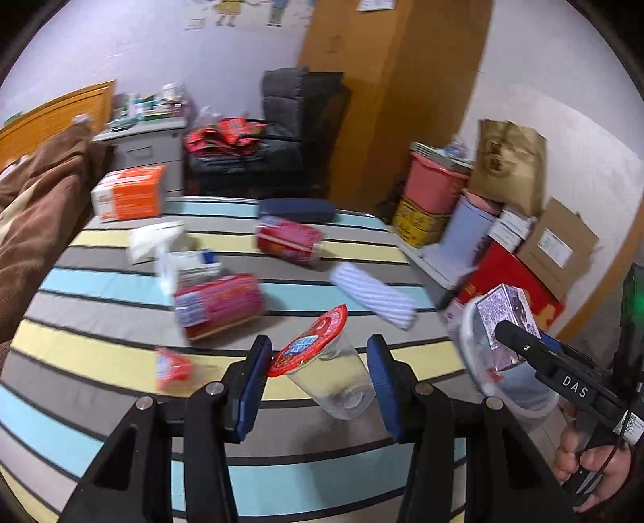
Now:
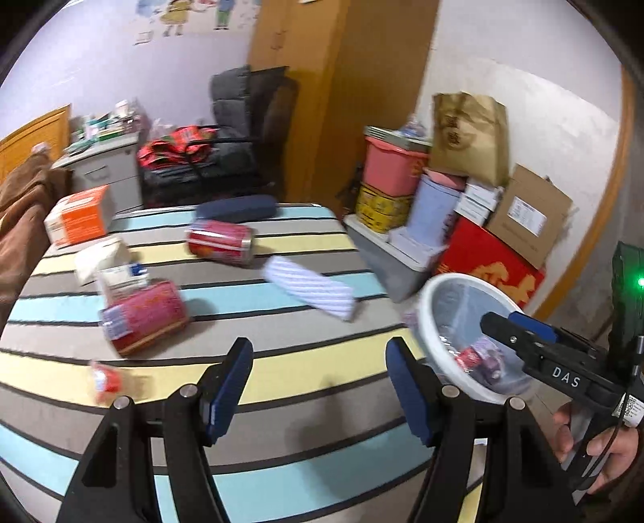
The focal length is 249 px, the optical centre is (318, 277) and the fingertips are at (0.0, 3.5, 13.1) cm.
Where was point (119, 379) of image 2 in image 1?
[188, 367]
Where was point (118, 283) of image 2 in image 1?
[190, 268]
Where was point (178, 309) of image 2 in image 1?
[258, 303]
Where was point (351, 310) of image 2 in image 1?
[409, 320]
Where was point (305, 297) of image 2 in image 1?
[368, 303]
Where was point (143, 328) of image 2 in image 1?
[219, 318]
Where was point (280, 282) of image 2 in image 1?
[346, 287]
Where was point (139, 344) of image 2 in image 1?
[211, 333]
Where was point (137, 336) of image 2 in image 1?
[211, 325]
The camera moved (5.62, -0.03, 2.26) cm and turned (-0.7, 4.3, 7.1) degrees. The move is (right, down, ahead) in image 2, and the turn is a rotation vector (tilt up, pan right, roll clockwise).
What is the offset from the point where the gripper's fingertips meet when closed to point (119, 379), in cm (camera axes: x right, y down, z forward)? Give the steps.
Match in image 1: (188, 367)
Lens distortion: too large to triangulate
Depth by eye ≈ 14.9 cm
Right of the camera ≈ -17.2 cm
Down from the camera ≈ 8.8 cm
Offset = (right, down, depth) − fingertips = (-17.2, 8.8, 14.9) − (0.0, 3.5, 13.1) = (-17.2, 5.3, 1.8) cm
Would the fingertips close on that exact spot? no
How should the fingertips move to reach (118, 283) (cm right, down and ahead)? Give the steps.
Match in image 1: (190, 268)
Lens distortion: too large to triangulate
Depth by eye ≈ 19.1 cm
Right of the camera ≈ -20.1 cm
Down from the camera ≈ 0.6 cm
Offset = (right, down, depth) − fingertips = (-20.1, 0.6, 19.1) − (0.0, 3.5, 13.1) = (-20.1, -2.9, 6.0) cm
Would the fingertips close on that exact spot? no
